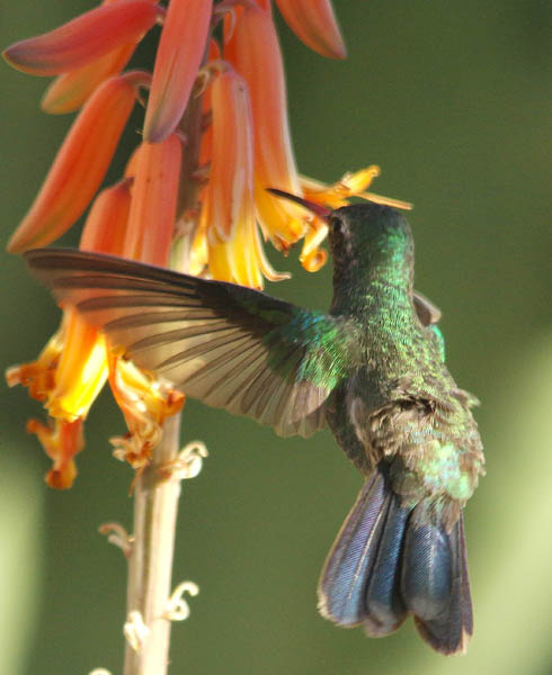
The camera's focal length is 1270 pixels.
Does the camera see pixel (123, 315) at a greater distance than pixel (354, 285)? Yes or no?
Answer: No.
What's the depth to the male broad-billed hummingbird at pixel (325, 386) in cm? Digits only.
Answer: 22.7
What depth would a depth sensor at the camera report for pixel (203, 313) in cm? Digits only.
Answer: 20.5
Does pixel (55, 189) fall at a range of less than 40 cm from the camera? Yes or no?
Answer: Yes.
How far off is the male broad-billed hummingbird at pixel (325, 386) from pixel (354, 285) in cm? Digits only.
Answer: 1.9
